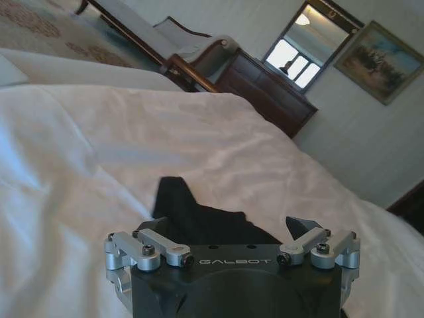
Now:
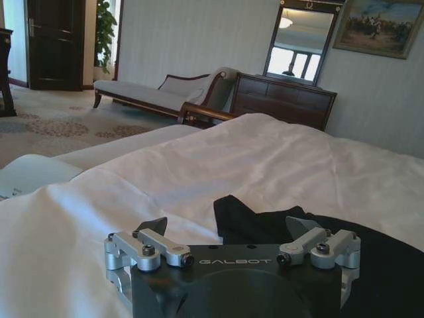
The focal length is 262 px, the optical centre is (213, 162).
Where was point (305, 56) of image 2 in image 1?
[306, 62]
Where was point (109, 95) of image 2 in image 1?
[98, 8]
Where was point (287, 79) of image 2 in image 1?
[280, 75]
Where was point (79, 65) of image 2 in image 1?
out of view
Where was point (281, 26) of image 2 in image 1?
[297, 22]
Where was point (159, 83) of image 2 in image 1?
[157, 21]
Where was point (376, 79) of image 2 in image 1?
[355, 112]
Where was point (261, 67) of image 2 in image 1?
[262, 53]
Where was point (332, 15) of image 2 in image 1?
[347, 34]
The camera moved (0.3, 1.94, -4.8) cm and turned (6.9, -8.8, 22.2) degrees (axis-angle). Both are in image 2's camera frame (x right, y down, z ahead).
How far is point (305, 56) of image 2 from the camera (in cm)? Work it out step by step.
Match in image 1: (306, 62)
Lens distortion: small
With the camera's turn undone = (306, 62) rotated by (-6.9, 8.8, -22.2) degrees = (307, 56)
Parallax in x = 307 - 305 = 2 px, too small to triangulate
Depth by eye ≈ 326.9 cm
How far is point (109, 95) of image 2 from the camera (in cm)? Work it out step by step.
Match in image 1: (98, 8)
Lens distortion: small
With the camera's turn undone = (98, 8) rotated by (-6.9, 8.8, -22.2) degrees = (109, 96)
Parallax in y = 96 - 95 = 1 px, too small to triangulate
Depth by eye ≈ 351.8 cm
